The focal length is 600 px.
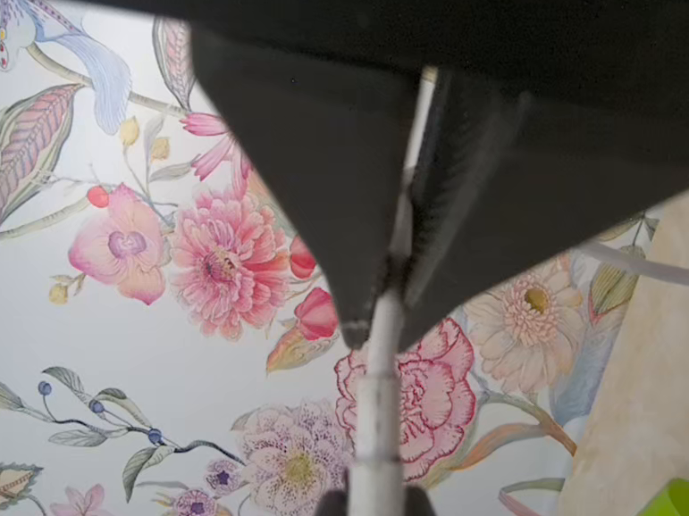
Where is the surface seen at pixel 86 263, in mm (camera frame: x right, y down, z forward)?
(-221, 1, 536)

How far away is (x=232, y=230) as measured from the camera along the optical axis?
52.6 cm

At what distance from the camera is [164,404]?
56.7 centimetres

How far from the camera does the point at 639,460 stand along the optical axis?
0.44 metres

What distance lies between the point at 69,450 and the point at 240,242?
241 millimetres

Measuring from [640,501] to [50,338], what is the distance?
19.23 inches

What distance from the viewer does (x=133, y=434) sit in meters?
0.57

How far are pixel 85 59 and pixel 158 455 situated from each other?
33.4cm

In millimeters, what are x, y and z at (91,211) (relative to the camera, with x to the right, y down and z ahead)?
(-214, -41, 525)

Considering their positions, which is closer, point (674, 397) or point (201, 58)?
point (201, 58)

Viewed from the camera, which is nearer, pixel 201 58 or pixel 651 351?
pixel 201 58

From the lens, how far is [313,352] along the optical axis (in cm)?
54.9

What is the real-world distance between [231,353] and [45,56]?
28.1 centimetres

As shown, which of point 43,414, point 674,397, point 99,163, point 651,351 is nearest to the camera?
point 674,397

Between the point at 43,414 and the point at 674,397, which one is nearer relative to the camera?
the point at 674,397

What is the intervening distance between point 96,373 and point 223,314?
0.409 feet

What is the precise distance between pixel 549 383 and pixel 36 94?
0.50 meters

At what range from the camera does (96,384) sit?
1.848ft

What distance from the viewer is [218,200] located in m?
0.52

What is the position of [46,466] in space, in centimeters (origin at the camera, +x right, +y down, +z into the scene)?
(-26.7, 17.2, 58.5)

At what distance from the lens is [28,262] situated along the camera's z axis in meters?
0.54

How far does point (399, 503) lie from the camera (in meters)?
0.09

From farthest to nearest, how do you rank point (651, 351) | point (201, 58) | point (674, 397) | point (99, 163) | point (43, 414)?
point (43, 414), point (99, 163), point (651, 351), point (674, 397), point (201, 58)
